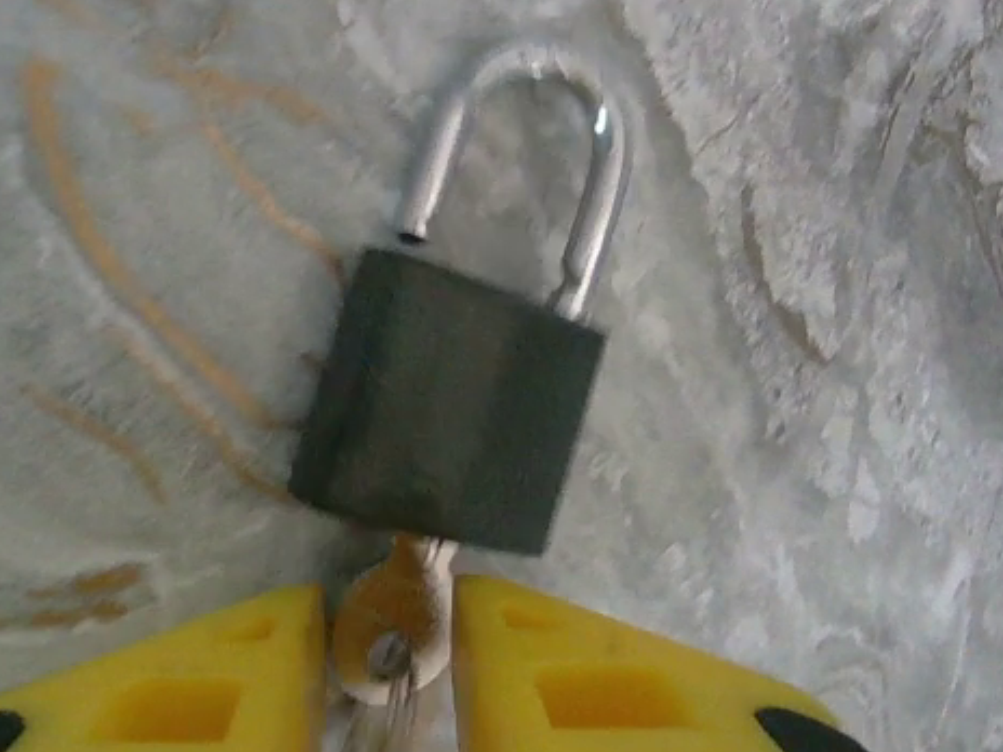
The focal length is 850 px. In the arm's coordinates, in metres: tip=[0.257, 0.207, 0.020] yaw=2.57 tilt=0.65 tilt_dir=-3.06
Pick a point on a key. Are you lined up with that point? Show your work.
Key: pixel (398, 601)
Going straight down, the gripper lands at: (386, 619)
Gap right in the picture: about 0.003 m
Gap up in the picture: about 0.002 m
Picture right, in the arm's axes = (cos(yaw), sin(yaw)) = (cos(2.57), sin(2.57)) = (-0.841, 0.541)
Picture up, in the arm's axes = (-sin(yaw), cos(yaw)) = (-0.541, -0.841)
Move = gap right * picture right + gap up * picture up = 0.003 * (-0.841, 0.541) + 0.002 * (-0.541, -0.841) = (-0.004, 0.000) m
Target = tip + move = (0.257, 0.207) + (-0.004, 0.000) = (0.253, 0.207) m
Distance to move = sqrt((-0.004)^2 + 0.000^2) = 0.004 m
Lined up (within 0.02 m)? 0.004 < 0.02, so yes
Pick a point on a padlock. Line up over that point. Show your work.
Padlock: pixel (448, 400)
Going straight down, the gripper lands at: (386, 619)
Gap right in the picture: about 0.005 m
Gap up in the picture: about 0.025 m
Picture right, in the arm's axes = (cos(yaw), sin(yaw)) = (cos(2.57), sin(2.57)) = (-0.841, 0.541)
Picture up, in the arm's axes = (-sin(yaw), cos(yaw)) = (-0.541, -0.841)
Move = gap right * picture right + gap up * picture up = 0.005 * (-0.841, 0.541) + 0.025 * (-0.541, -0.841) = (-0.018, -0.018) m
Target = tip + move = (0.257, 0.207) + (-0.018, -0.018) = (0.239, 0.189) m
Distance to move = sqrt((-0.018)^2 + (-0.018)^2) = 0.025 m
Lined up before the move (within 0.02 m)? 0.025 >= 0.02, so no
